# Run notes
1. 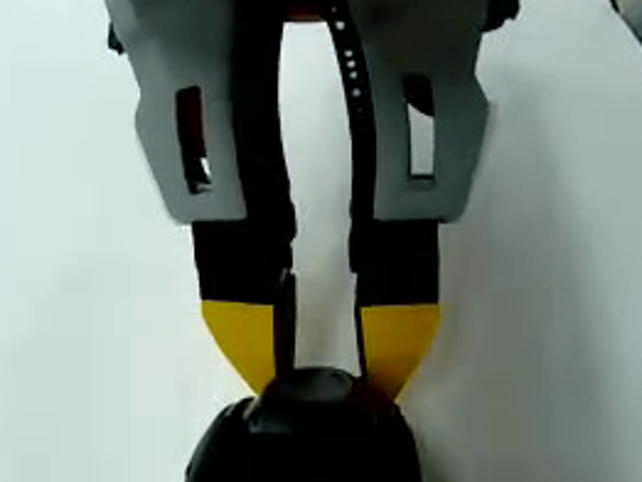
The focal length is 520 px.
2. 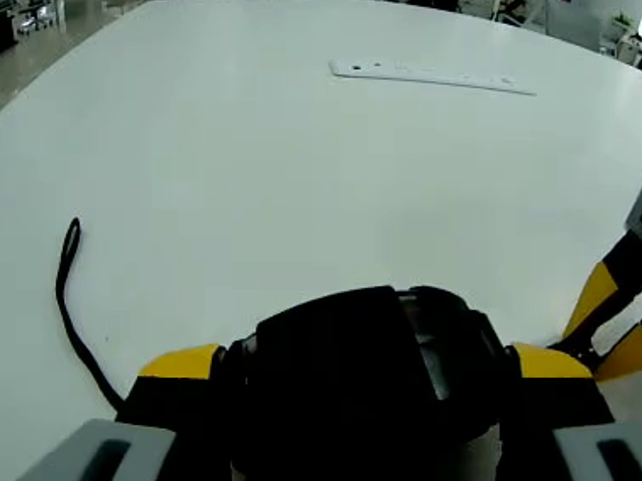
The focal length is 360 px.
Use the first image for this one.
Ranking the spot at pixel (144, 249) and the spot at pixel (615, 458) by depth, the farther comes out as the spot at pixel (144, 249).
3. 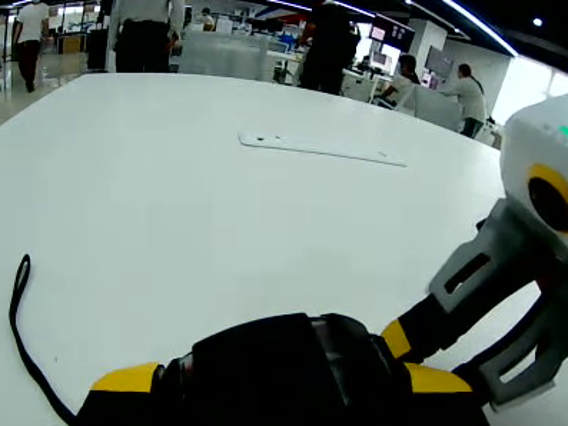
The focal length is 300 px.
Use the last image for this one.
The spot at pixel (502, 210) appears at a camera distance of 13 cm.
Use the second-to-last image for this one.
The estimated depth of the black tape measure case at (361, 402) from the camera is 7 cm.
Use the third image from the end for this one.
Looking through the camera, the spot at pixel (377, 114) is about 11 cm away.
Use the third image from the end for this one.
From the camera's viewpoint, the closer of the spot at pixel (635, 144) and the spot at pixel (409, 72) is the spot at pixel (409, 72).
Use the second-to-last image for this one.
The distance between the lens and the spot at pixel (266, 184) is 24 cm.
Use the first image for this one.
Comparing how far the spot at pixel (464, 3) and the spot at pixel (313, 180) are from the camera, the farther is the spot at pixel (313, 180).
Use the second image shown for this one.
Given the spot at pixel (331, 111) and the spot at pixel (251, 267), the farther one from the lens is the spot at pixel (331, 111).
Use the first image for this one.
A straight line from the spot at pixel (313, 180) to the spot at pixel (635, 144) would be 16 cm long.
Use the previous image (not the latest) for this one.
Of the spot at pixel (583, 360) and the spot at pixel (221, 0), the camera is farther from the spot at pixel (221, 0).
